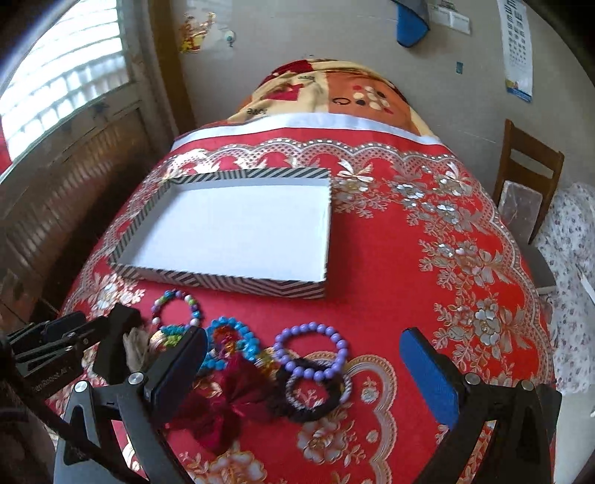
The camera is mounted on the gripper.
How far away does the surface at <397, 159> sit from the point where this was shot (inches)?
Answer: 16.1 in.
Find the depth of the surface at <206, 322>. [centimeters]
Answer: 24.0 cm.
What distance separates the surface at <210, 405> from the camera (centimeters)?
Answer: 16.6 cm.
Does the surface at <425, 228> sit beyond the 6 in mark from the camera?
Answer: Yes.
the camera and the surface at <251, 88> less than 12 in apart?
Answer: No.
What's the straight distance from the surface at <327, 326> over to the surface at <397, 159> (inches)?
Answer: 14.7 in.
